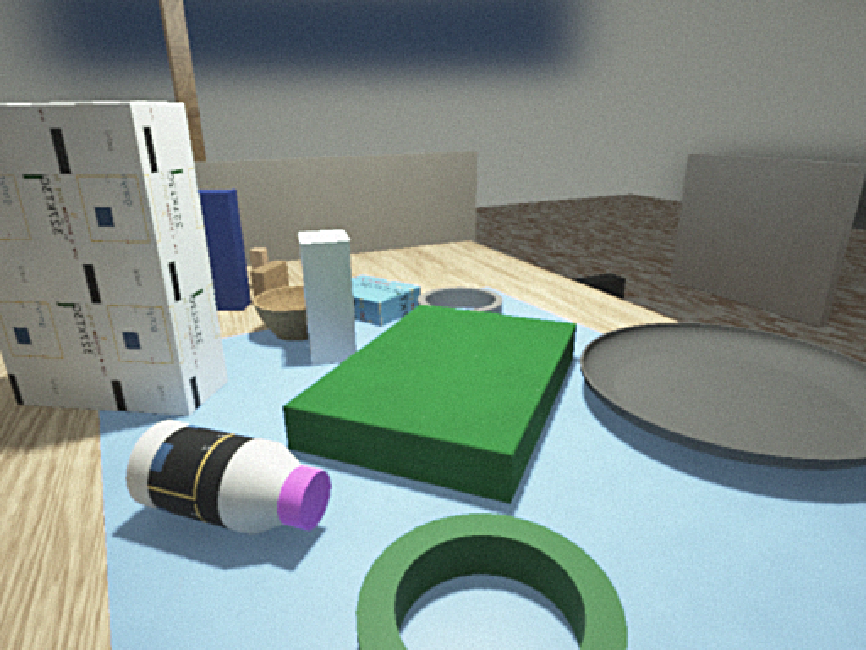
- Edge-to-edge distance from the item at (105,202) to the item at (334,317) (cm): 7 centimetres
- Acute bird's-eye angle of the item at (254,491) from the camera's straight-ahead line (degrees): 70°
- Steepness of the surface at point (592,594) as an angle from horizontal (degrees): 1°
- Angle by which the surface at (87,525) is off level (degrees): 0°
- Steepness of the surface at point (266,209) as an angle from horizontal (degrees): 90°
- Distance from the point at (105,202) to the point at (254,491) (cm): 22 centimetres
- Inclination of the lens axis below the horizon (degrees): 21°
